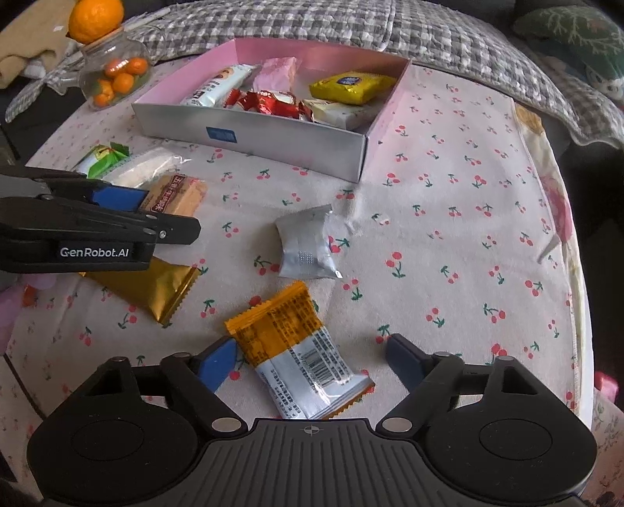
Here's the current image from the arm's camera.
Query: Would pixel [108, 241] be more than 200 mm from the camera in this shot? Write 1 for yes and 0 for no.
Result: 0
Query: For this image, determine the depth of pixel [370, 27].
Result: About 295 mm.
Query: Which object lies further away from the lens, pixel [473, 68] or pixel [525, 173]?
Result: Pixel [473, 68].
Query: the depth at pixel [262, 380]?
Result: About 136 mm.
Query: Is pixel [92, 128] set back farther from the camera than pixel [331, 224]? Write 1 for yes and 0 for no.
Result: 1
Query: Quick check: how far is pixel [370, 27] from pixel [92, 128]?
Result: About 429 mm.
